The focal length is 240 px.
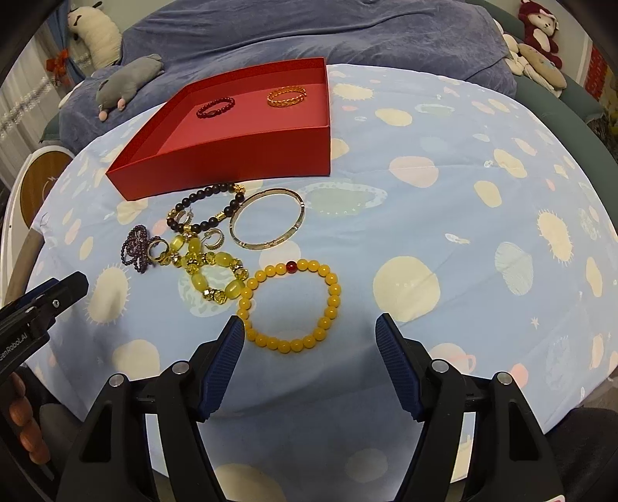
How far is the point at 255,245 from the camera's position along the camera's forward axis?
0.169m

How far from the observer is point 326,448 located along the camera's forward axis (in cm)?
10.4

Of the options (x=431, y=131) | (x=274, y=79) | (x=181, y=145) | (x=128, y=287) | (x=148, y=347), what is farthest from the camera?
(x=274, y=79)

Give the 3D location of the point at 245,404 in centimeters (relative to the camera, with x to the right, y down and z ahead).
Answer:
(-3.8, 8.6, 12.0)

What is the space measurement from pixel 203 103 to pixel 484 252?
45.8cm

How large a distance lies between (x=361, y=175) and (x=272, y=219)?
0.085 m

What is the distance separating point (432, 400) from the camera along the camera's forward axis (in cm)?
6.1

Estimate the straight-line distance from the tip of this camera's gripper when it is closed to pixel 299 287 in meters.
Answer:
0.032

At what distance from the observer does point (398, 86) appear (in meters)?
0.297

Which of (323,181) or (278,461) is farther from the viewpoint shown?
(323,181)

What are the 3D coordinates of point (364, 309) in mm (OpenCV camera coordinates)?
(33, 31, 142)

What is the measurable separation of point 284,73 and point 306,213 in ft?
0.926

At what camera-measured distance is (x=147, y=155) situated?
24.3 centimetres

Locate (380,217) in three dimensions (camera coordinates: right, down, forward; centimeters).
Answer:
(5.2, -3.2, 17.3)

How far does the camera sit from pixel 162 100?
26.39 inches

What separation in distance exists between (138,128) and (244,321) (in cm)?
48.5

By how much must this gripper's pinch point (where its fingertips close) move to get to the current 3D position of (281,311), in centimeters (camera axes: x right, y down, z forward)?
(-1.9, -0.4, 1.8)

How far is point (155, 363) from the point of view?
5.29 inches

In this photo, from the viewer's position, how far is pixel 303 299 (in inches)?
5.89

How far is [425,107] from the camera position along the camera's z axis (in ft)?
0.846

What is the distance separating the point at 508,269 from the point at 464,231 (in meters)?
0.049

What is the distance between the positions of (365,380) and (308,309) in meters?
0.056

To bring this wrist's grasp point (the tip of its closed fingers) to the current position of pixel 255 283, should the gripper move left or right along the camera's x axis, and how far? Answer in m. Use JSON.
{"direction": "left", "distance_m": 0.037}

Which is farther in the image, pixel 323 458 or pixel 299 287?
pixel 299 287

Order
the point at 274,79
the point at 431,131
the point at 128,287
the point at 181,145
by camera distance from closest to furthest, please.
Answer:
the point at 128,287 < the point at 431,131 < the point at 181,145 < the point at 274,79

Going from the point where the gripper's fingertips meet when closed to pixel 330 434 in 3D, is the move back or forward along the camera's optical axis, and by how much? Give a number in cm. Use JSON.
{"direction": "back", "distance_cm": 2.1}

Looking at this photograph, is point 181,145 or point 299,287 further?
point 181,145
